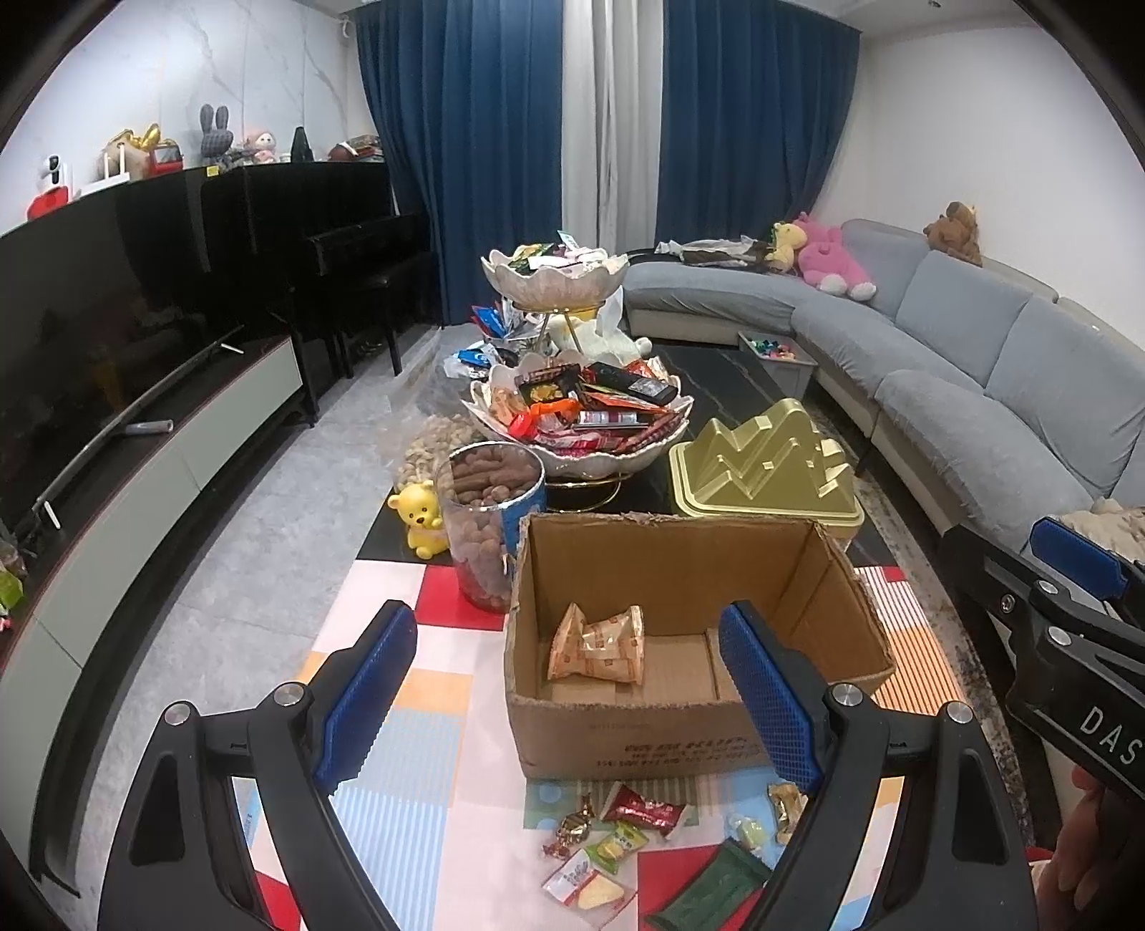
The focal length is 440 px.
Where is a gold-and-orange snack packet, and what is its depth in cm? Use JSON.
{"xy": [597, 644], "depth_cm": 33.2}
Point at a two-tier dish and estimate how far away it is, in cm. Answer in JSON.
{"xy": [580, 423], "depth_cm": 48.3}
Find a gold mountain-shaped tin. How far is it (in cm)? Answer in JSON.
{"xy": [766, 466], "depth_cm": 37.5}
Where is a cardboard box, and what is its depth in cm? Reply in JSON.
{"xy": [630, 745], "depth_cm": 22.4}
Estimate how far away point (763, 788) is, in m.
0.27
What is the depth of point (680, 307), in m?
1.70
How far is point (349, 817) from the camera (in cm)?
24.4
